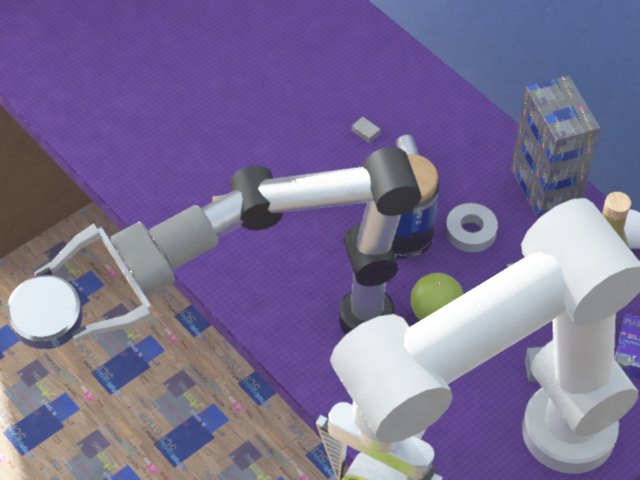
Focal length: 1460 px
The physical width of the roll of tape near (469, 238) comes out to 0.07 m.
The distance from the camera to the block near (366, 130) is 2.12 m.
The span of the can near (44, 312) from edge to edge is 0.08 m.
